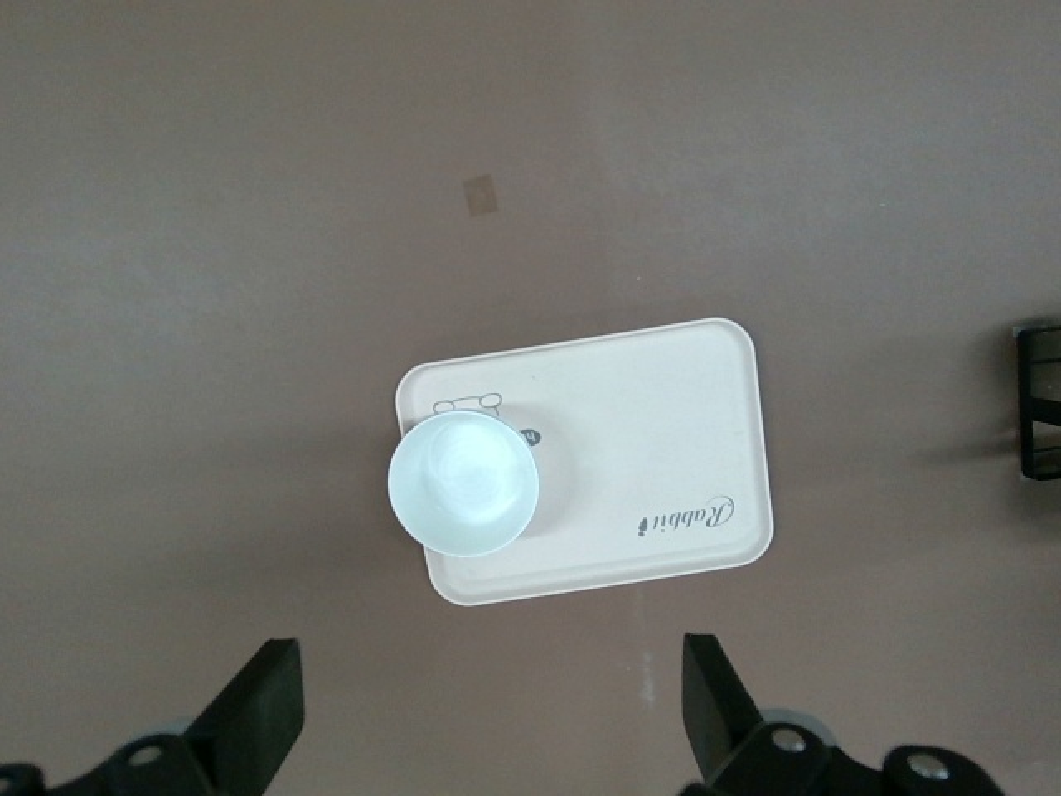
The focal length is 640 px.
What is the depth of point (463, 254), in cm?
53.2
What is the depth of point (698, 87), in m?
0.51
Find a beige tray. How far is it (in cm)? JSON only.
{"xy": [663, 431], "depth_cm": 55.2}
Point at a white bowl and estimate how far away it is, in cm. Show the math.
Pixel: (465, 483)
Edges: (388, 484), (537, 484)
Size in the image = 537 - 388 = 149 px
Real size ≈ 11.8 cm
Distance from the camera = focal length × real size / size in the image = 640 × 11.8 / 149 = 50.7 cm
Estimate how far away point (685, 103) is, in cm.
51.2
